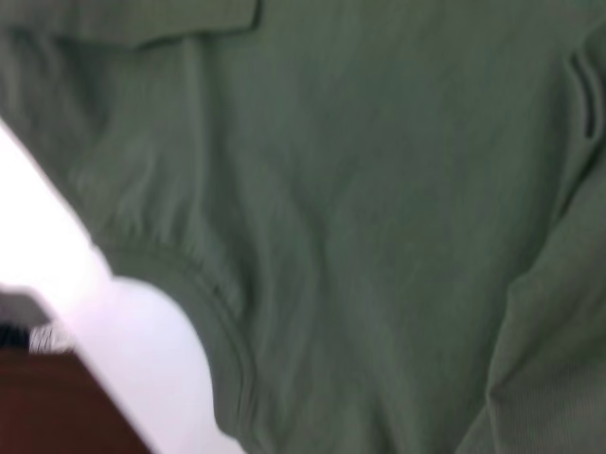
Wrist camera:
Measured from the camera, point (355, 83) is 29.1 cm away.
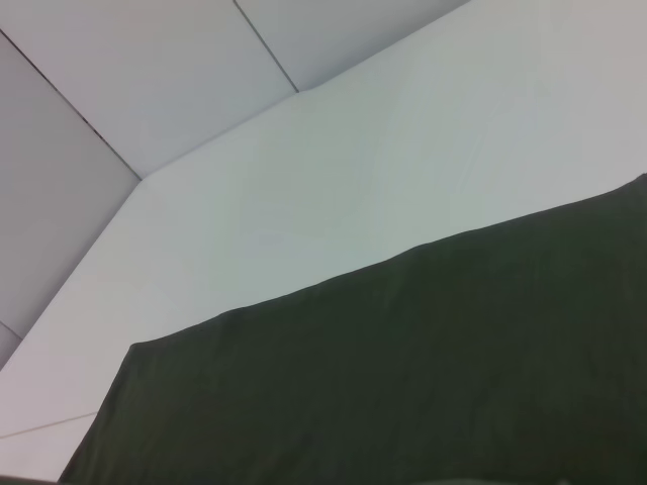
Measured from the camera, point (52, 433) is 63.7 cm away.
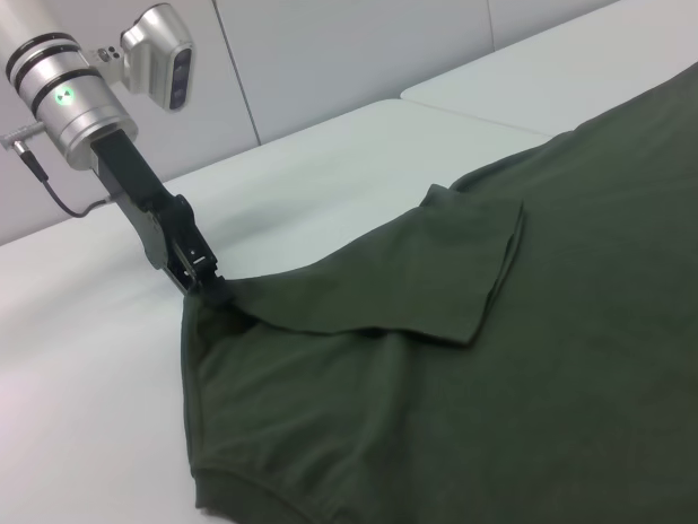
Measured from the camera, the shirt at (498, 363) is 39.6 cm away.
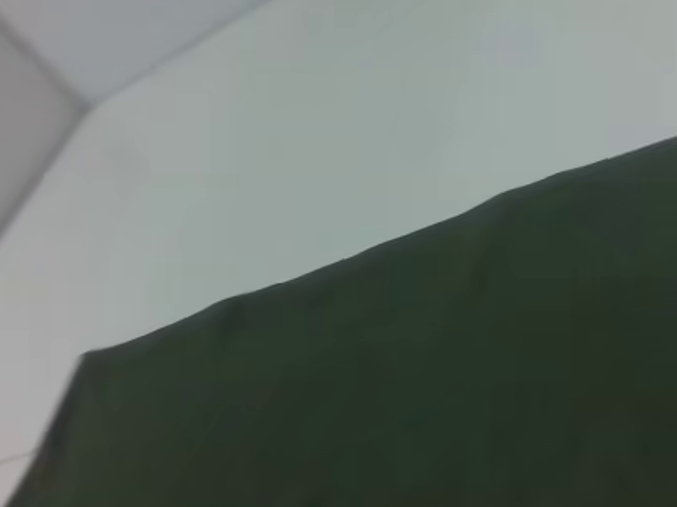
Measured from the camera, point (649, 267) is 39.7 cm away.
